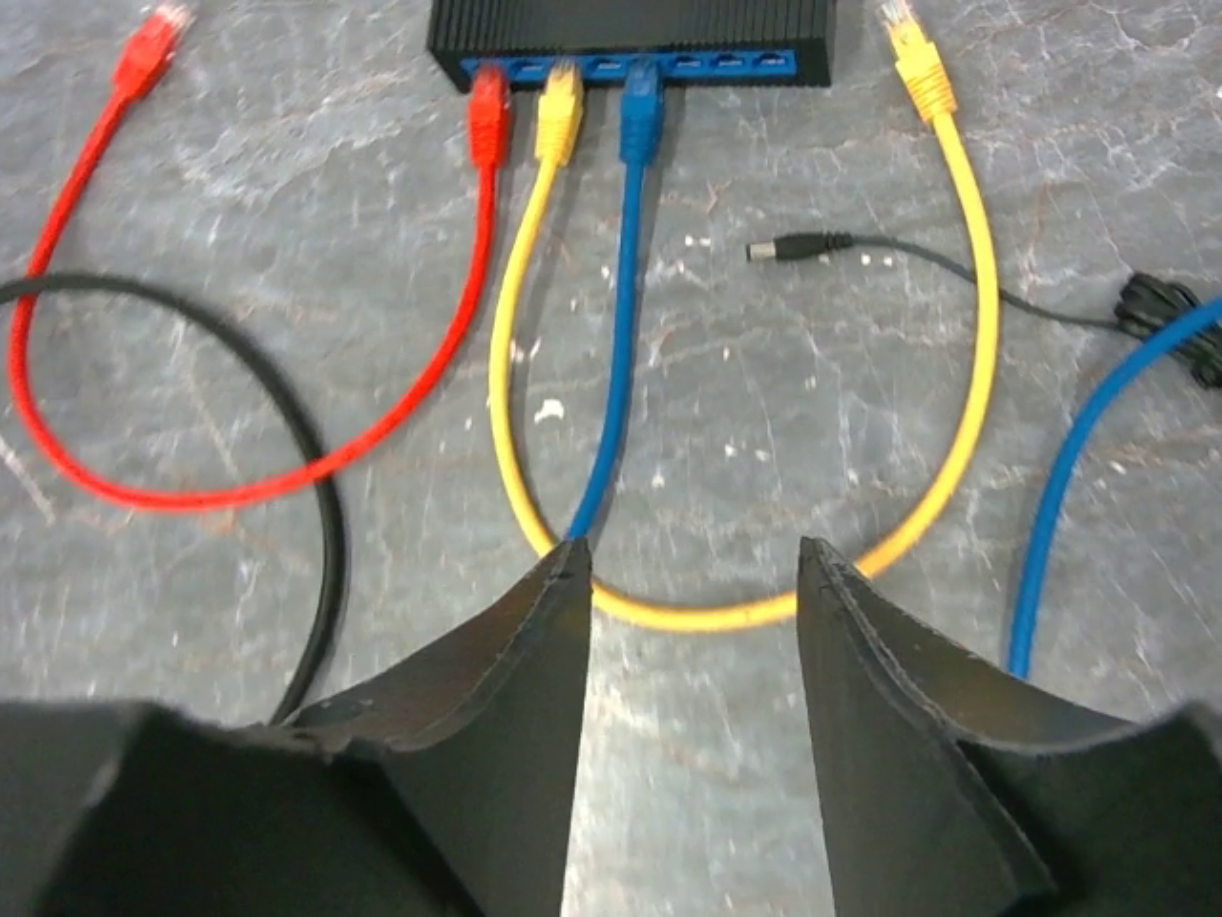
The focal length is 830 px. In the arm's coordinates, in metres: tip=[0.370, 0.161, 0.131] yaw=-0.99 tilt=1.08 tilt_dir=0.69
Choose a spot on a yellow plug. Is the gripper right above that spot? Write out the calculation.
Yellow plug: pixel (562, 94)
Where the gripper would land: (770, 583)
Offset right in the picture ~ -0.068 m
Offset up in the picture ~ 0.166 m
Picture right, in the arm's axes = (cos(yaw), sin(yaw)) = (cos(-0.99), sin(-0.99)) = (0.549, -0.836)
Picture up, in the arm's axes = (-sin(yaw), cos(yaw)) = (0.836, 0.549)
Move = offset right * picture right + offset up * picture up = -0.068 * (0.549, -0.836) + 0.166 * (0.836, 0.549) = (0.101, 0.148) m
Target = tip + move = (0.370, 0.161) + (0.101, 0.148) = (0.471, 0.309) m
Distance to move = sqrt(0.101**2 + 0.148**2) = 0.179 m
Lined up (within 0.02 m)? 0.179 >= 0.02, so no
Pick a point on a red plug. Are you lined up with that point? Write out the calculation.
Red plug: pixel (489, 86)
Where the gripper would land: (770, 583)
Offset right in the picture ~ -0.095 m
Offset up in the picture ~ 0.174 m
Picture right, in the arm's axes = (cos(yaw), sin(yaw)) = (cos(-0.99), sin(-0.99)) = (0.549, -0.836)
Picture up, in the arm's axes = (-sin(yaw), cos(yaw)) = (0.836, 0.549)
Move = offset right * picture right + offset up * picture up = -0.095 * (0.549, -0.836) + 0.174 * (0.836, 0.549) = (0.093, 0.175) m
Target = tip + move = (0.370, 0.161) + (0.093, 0.175) = (0.463, 0.336) m
Distance to move = sqrt(0.093**2 + 0.175**2) = 0.198 m
Lined up (within 0.02 m)? 0.198 >= 0.02, so no
